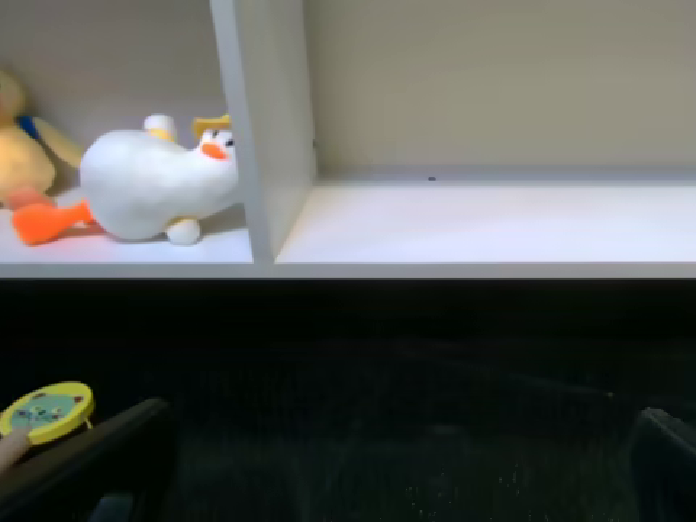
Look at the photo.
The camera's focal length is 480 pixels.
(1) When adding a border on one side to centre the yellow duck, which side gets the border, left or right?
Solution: left
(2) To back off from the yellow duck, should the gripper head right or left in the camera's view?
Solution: right
